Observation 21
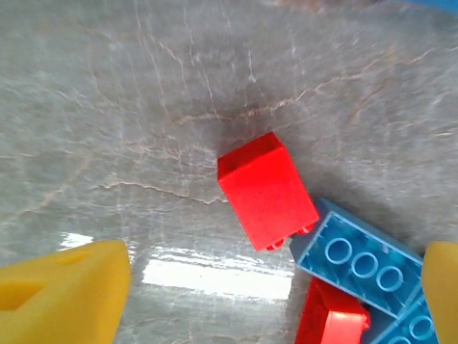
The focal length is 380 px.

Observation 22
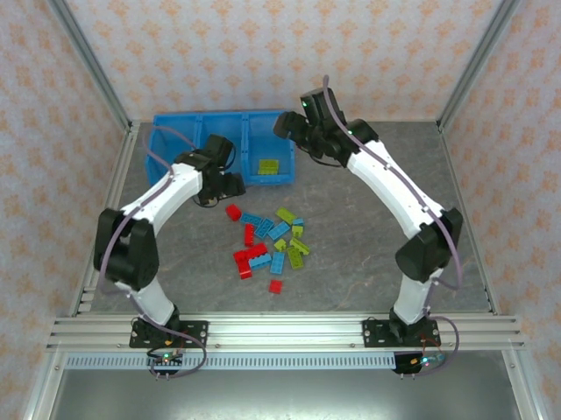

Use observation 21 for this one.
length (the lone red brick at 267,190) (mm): 47
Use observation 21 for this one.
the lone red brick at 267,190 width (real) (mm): 32
